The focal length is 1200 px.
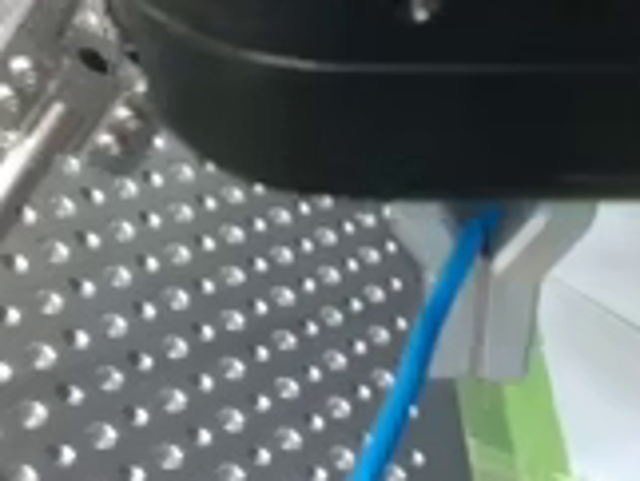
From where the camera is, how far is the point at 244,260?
0.409 m

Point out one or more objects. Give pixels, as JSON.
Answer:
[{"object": "cable", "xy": [371, 471]}]

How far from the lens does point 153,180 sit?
412 millimetres

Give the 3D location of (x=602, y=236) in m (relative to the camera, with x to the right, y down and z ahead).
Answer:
(0.139, -0.002, 0.590)

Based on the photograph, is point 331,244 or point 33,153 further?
point 331,244

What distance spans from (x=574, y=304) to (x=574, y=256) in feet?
0.131

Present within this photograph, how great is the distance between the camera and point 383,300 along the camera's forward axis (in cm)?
44.1

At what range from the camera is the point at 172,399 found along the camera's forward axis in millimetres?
352

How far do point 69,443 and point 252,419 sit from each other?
62 mm

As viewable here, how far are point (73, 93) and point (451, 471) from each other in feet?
0.741

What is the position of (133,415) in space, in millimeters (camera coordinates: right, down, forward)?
(-52, 49, 339)

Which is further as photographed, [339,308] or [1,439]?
[339,308]

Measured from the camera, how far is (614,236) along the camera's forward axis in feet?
1.967

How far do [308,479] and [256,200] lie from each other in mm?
115

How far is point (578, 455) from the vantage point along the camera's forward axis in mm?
450

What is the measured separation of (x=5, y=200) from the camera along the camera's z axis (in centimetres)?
23.6

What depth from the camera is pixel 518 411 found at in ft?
1.454

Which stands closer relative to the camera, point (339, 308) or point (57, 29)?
point (57, 29)
